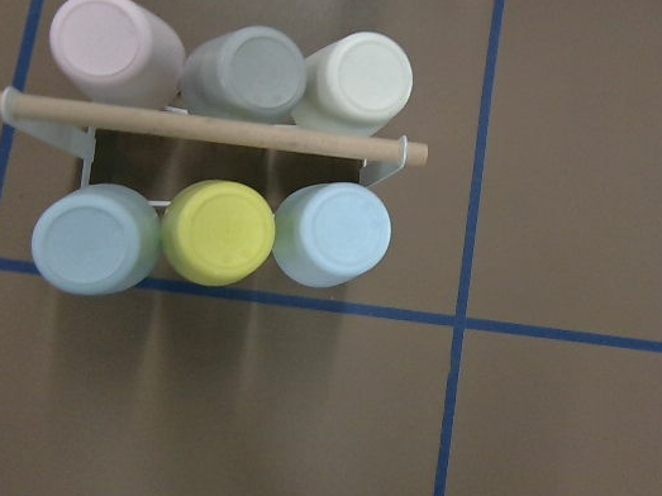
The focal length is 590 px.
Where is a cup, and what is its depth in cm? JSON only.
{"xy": [117, 51], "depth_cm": 34.1}
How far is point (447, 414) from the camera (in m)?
0.512
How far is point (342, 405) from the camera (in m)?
0.498
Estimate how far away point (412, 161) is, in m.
0.345
